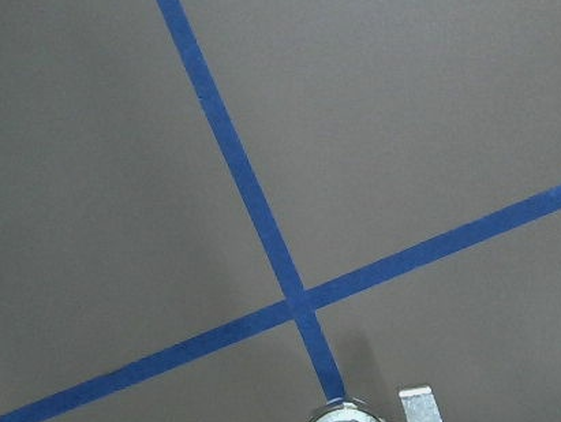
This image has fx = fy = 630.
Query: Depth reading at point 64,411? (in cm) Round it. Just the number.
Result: 30
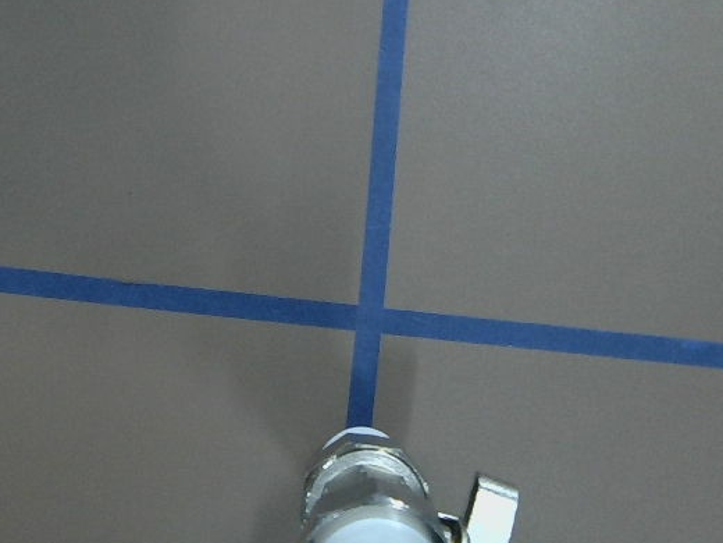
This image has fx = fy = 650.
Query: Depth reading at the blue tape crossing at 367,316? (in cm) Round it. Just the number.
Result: 25
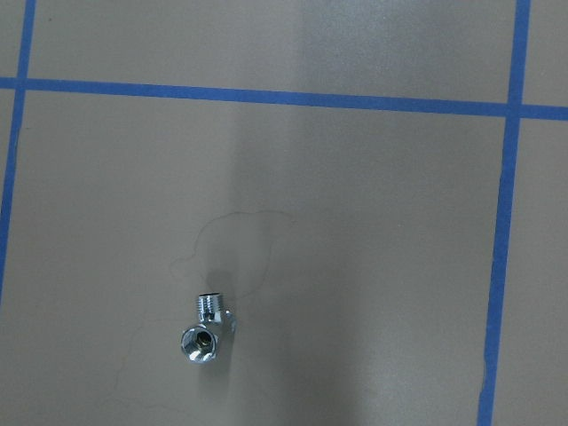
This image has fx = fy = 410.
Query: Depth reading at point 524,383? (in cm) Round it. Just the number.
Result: 30
